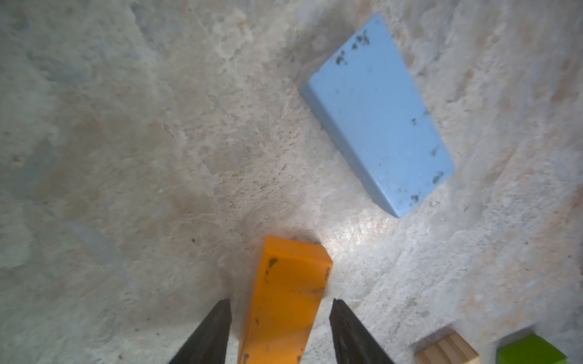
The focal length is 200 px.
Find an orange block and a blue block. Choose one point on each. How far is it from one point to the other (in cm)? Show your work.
Orange block: pixel (294, 269), depth ≈ 8.0 cm
Blue block: pixel (361, 95), depth ≈ 6.7 cm
Difference in the image plane ≈ 6.2 cm
Depth difference = 8.0 − 6.7 = 1.3 cm
Straight-line distance = √(difference in the image plane² + depth difference²) = √(6.2² + 1.3²) = 6.3 cm
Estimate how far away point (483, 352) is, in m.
0.134
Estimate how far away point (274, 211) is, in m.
0.089
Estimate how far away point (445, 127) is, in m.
0.089
